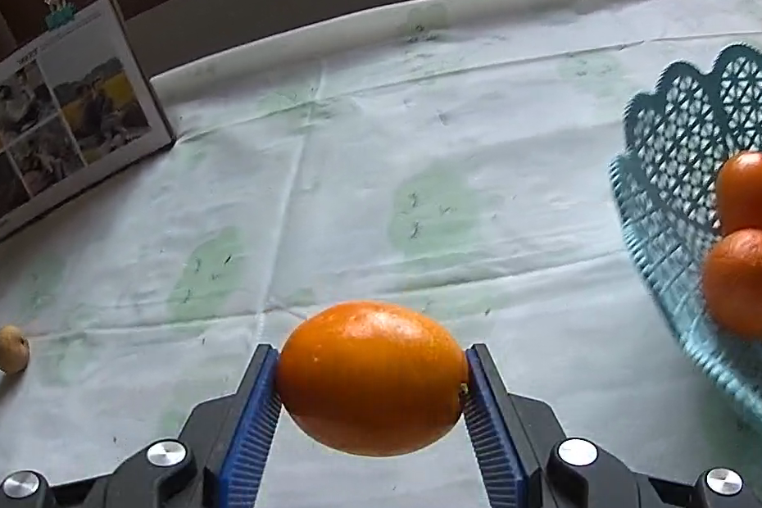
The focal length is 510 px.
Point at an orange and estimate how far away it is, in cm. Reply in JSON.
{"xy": [370, 377], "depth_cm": 10.1}
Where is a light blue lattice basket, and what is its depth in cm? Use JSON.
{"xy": [675, 129], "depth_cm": 18.2}
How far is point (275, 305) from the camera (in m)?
0.232
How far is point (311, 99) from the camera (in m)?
0.369
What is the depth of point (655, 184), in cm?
17.0
